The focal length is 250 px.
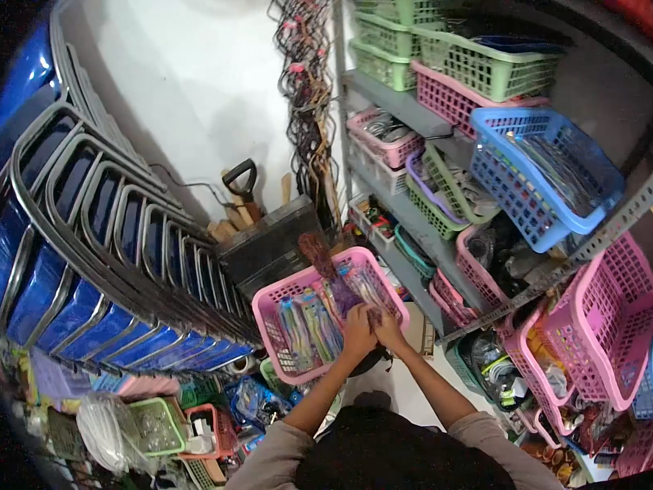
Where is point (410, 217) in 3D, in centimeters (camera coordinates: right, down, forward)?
(34.2, -11.3, 98.3)

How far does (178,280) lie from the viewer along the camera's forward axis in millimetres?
567

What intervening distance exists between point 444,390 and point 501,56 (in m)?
0.670

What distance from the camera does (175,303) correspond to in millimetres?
496

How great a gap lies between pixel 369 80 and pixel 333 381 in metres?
0.899

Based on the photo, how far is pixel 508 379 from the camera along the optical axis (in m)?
0.785

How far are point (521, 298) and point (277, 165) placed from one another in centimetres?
105.5

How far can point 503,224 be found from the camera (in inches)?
28.19

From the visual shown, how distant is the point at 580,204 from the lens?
0.281 m

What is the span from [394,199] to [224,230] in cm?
72.9

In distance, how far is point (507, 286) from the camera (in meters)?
0.618

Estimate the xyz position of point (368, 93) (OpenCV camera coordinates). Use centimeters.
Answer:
(13.6, -53.4, 75.7)

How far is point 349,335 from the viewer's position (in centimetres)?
55.1

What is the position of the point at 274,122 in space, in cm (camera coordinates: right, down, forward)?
(-21.9, -48.7, 90.8)

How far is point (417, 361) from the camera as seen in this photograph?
46.4cm

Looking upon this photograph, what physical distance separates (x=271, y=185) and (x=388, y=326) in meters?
0.875

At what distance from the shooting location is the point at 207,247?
0.875 m
